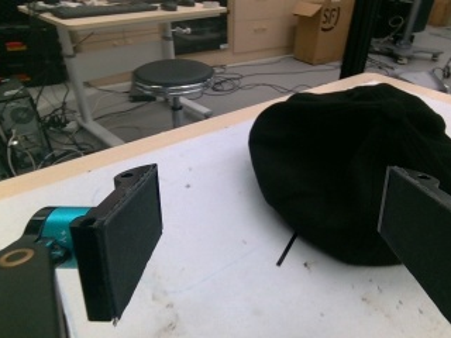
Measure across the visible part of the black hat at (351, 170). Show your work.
Real span ≈ 17.4 cm
Endpoints: (285, 219), (432, 113)
Span in pixels = √((432 - 285)² + (219 - 113)²) = 181 px
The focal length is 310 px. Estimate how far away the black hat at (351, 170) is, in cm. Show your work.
Distance = focal length × real span / span in pixels = 310 × 17.4 / 181 = 29.8 cm
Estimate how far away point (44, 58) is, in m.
2.214
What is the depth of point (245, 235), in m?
0.282
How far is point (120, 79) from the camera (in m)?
2.363
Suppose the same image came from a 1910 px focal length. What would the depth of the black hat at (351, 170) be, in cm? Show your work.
Distance = focal length × real span / span in pixels = 1910 × 17.4 / 181 = 183.6 cm
